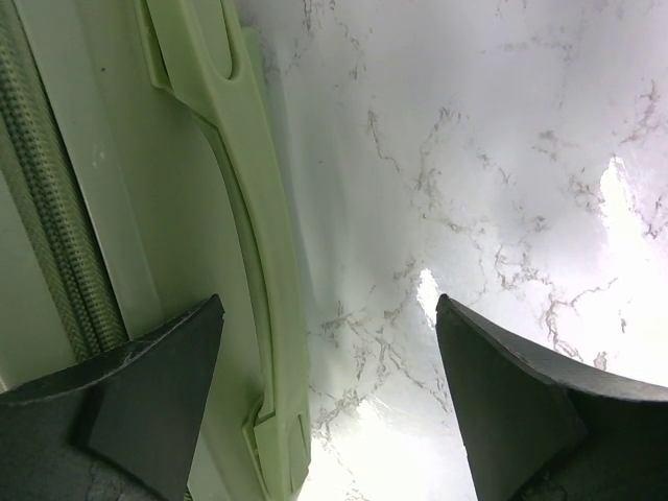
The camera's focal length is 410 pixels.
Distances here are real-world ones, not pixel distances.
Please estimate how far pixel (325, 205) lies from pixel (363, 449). 6.7 inches
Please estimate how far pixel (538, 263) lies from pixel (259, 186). 4.7 inches
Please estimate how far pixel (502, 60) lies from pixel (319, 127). 3.2 inches
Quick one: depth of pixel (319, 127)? 7.5 inches
